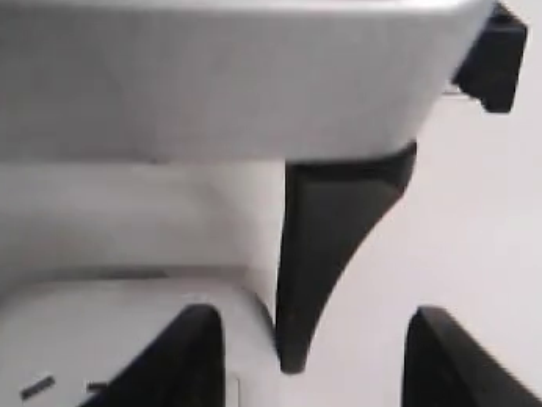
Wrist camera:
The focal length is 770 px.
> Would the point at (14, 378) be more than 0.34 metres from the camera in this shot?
no
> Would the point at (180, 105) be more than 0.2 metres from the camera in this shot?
no
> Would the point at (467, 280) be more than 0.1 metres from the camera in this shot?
yes
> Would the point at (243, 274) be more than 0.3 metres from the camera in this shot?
no
